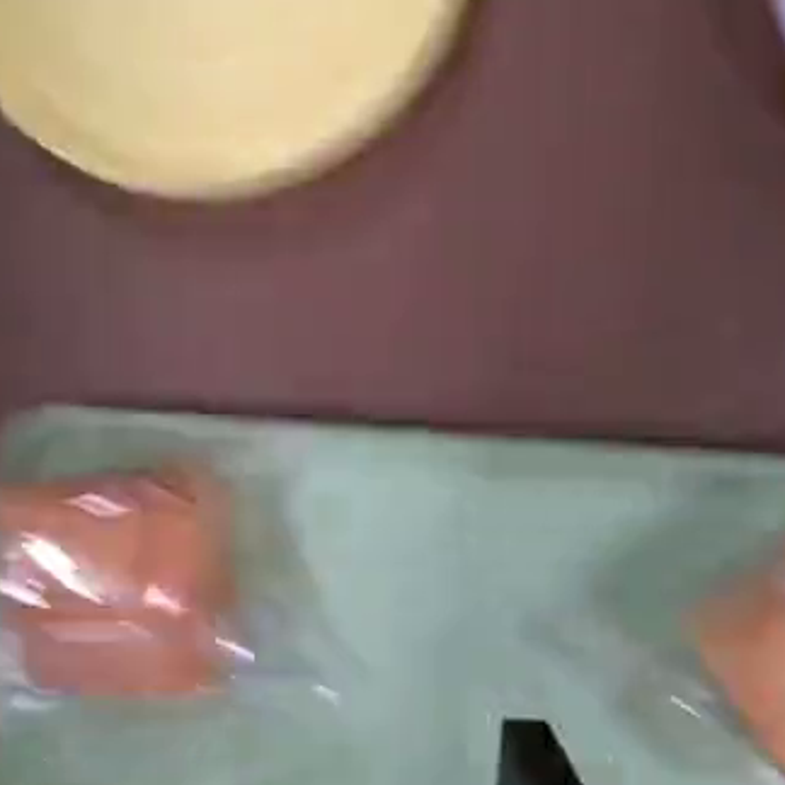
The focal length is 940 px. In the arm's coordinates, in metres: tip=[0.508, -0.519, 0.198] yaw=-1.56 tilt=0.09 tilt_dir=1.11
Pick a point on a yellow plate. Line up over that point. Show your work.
Yellow plate: at (202, 13)
Spot straight below the gripper: (306, 516)
Error right in the image ≈ -0.036 m
Error up in the image ≈ 0.182 m
Image right, in the arm's axes = (cos(yaw), sin(yaw)) = (cos(-1.56), sin(-1.56)) = (0.011, -1.000)
Image up, in the arm's axes = (-sin(yaw), cos(yaw)) = (1.000, 0.011)
Move = error right * image right + error up * image up = -0.036 * (0.011, -1.000) + 0.182 * (1.000, 0.011) = (0.182, 0.038) m
New position = tip + move = (0.508, -0.519) + (0.182, 0.038) = (0.690, -0.481) m
Length of the move = sqrt(0.182^2 + 0.038^2) = 0.186 m
Lined up already (within 0.02 m)? 0.186 >= 0.02, so no
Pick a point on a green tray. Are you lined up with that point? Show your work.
Green tray: at (485, 577)
Spot straight below the gripper: (306, 516)
Error right in the image ≈ 0.067 m
Error up in the image ≈ -0.023 m
Image right, in the arm's axes = (cos(yaw), sin(yaw)) = (cos(-1.56), sin(-1.56)) = (0.011, -1.000)
Image up, in the arm's axes = (-sin(yaw), cos(yaw)) = (1.000, 0.011)
Move = error right * image right + error up * image up = 0.067 * (0.011, -1.000) + (-0.023) * (1.000, 0.011) = (-0.022, -0.067) m
New position = tip + move = (0.508, -0.519) + (-0.022, -0.067) = (0.486, -0.586) m
Length of the move = sqrt((-0.022)^2 + (-0.067)^2) = 0.071 m
Lined up (within 0.02 m)? 0.071 >= 0.02, so no
